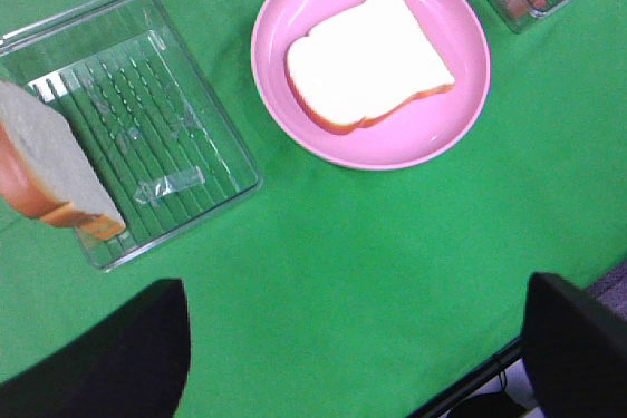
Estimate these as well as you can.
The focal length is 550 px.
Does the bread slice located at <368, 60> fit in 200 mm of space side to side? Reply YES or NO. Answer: YES
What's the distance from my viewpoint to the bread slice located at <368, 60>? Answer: 48.5 cm
